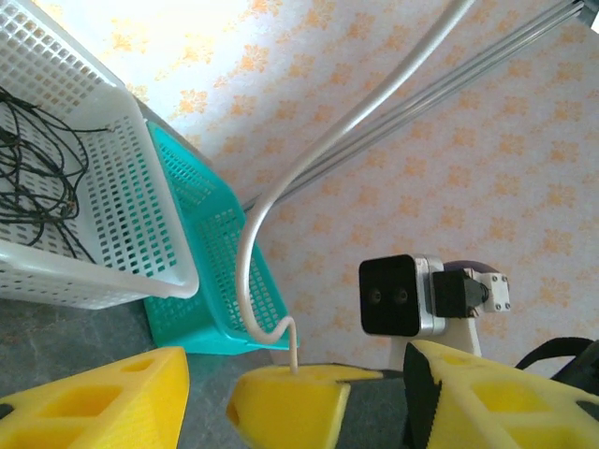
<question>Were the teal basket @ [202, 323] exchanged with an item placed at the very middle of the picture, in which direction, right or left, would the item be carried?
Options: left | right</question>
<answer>left</answer>
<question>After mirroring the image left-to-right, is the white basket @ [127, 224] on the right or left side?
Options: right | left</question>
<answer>right</answer>
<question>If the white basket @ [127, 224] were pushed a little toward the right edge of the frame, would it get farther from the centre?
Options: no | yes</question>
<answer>no</answer>
